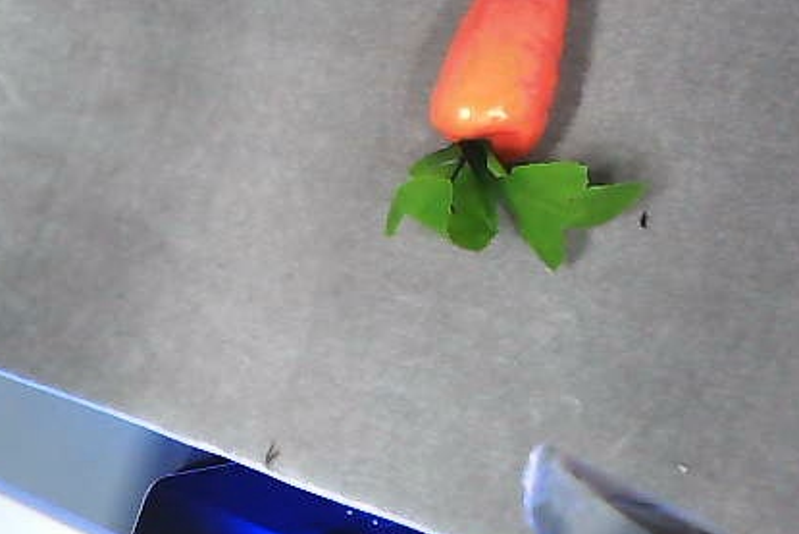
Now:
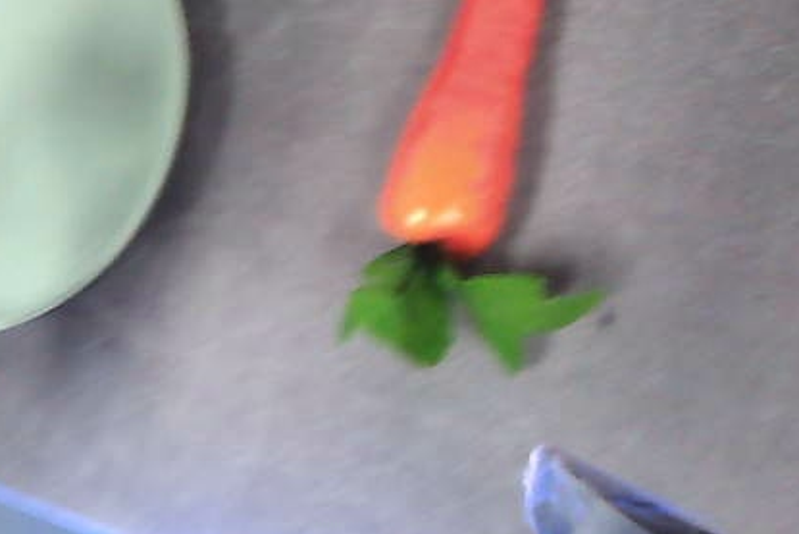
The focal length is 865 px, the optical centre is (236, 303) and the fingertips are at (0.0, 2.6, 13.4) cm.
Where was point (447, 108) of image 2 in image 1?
[496, 12]
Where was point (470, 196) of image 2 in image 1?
[517, 96]
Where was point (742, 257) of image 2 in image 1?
[775, 160]
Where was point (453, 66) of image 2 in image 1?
out of view
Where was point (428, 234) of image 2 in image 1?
[474, 131]
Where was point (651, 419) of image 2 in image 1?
[684, 313]
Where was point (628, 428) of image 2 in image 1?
[661, 322]
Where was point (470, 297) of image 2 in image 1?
[514, 192]
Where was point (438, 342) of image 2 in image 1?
[482, 232]
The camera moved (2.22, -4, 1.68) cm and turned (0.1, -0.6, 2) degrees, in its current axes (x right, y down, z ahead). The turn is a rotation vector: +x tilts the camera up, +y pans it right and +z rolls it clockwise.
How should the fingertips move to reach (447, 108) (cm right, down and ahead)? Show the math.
Match in image 1: (496, 12)
Lens distortion: small
With the camera's turn undone = (496, 12) rotated by (-0.1, 0.6, -2) degrees = (495, 4)
Parallax in y = 4 - 108 = -104 px
Pixels from centre = 4 - 303 = -299 px
Depth = (focal length * move down - pixels from centre * move ahead) / parallax = (865 * (-4) - (-299) * 1.68) / (-104) = (-3460 - (-502.32)) / (-104) = -2957.68 / (-104) = 28.4 cm
Right of the camera = (x - centre x) * depth / focal length = (447 - 236) * 28.4 / 865 = 6.9 cm
Down from the camera = (y - centre y) * depth / focal length = (108 - 303) * 28.4 / 865 = -6.4 cm
From the fingertips = (right, down, depth) - fingertips = (6.9, -6.4, 28.4) - (0.0, 2.6, 13.4) = (6.9, -9.0, 15.0) cm
If I closed now, would that point be between the fingertips? no
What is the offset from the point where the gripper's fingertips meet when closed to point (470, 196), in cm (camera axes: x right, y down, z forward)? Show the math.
Match in image 1: (517, 96)
Lens distortion: small
With the camera's turn undone = (517, 96) rotated by (-0.1, 0.6, -2) degrees = (520, 87)
Parallax in y = 87 - 196 = -109 px
Pixels from centre = 87 - 303 = -216 px
Depth = (focal length * move down - pixels from centre * move ahead) / parallax = (865 * (-4) - (-216) * 1.68) / (-109) = (-3460 - (-362.88)) / (-109) = -3097.12 / (-109) = 28.4 cm
Right of the camera = (x - centre x) * depth / focal length = (470 - 236) * 28.4 / 865 = 7.7 cm
Down from the camera = (y - centre y) * depth / focal length = (196 - 303) * 28.4 / 865 = -3.5 cm
From the fingertips = (right, down, depth) - fingertips = (7.7, -3.5, 28.4) - (0.0, 2.6, 13.4) = (7.7, -6.1, 15.0) cm
If I closed now, would that point be between the fingertips? no
